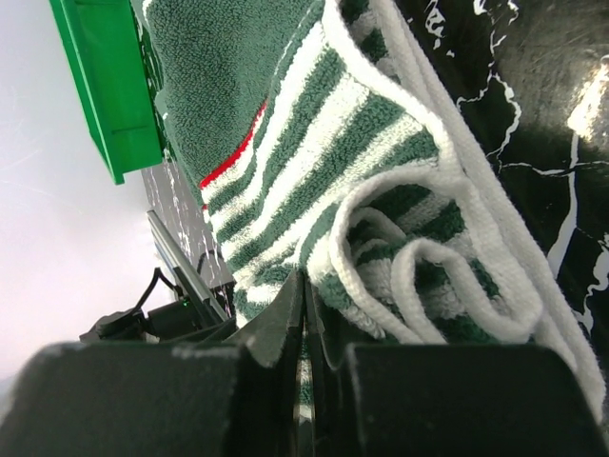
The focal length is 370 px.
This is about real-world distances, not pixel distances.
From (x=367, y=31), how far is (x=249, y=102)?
8.2 centimetres

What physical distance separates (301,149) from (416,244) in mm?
56

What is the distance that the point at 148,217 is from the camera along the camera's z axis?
2.408 ft

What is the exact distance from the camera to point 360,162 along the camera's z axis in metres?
0.112

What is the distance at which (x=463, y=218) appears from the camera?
9.4 centimetres

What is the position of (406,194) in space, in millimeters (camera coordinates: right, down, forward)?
(28, -11, 105)

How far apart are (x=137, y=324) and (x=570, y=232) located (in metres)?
0.499

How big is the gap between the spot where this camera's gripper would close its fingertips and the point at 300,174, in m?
0.043

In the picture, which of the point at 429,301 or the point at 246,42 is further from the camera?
the point at 246,42

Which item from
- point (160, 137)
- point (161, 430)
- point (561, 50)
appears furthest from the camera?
point (160, 137)

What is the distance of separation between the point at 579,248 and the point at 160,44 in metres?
0.179

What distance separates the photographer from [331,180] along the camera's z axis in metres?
0.124

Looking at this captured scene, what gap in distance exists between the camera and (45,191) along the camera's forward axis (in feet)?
2.076

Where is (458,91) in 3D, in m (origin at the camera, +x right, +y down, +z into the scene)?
(0.041, -0.038, 0.101)

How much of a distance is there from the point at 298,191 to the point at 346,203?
4.5 cm

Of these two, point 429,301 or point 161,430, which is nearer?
point 161,430

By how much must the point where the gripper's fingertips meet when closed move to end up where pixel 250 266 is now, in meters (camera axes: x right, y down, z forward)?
(-0.029, -0.002, 0.050)

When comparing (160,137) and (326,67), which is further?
(160,137)

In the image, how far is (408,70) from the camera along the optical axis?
10.1 centimetres

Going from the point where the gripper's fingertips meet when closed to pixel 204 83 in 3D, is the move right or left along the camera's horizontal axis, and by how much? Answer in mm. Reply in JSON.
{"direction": "left", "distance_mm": 49}

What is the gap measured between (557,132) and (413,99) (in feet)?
0.109

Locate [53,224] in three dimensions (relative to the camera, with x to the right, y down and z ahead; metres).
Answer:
(-0.456, -0.015, 0.661)

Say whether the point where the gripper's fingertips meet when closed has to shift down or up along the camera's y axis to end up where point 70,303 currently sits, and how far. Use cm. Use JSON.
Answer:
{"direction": "down", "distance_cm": 12.2}

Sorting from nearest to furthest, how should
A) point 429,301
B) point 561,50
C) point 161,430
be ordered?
1. point 161,430
2. point 561,50
3. point 429,301

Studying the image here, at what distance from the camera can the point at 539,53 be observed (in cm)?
8.2

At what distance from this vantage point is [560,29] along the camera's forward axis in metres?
0.077

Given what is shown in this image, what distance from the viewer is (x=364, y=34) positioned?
10.6cm
